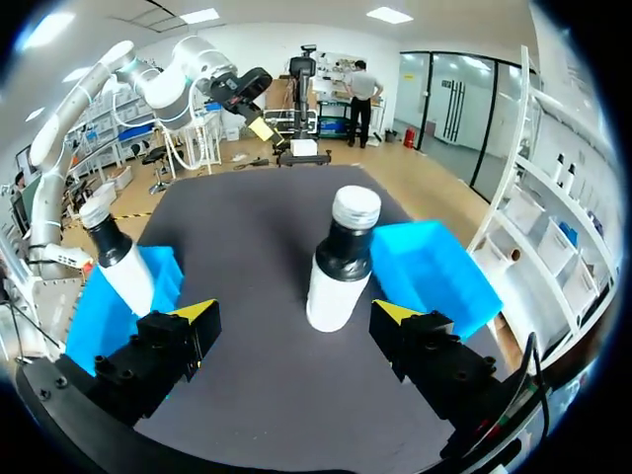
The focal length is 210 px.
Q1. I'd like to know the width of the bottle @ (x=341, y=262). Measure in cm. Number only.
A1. 6

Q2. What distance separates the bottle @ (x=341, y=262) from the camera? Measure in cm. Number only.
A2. 19

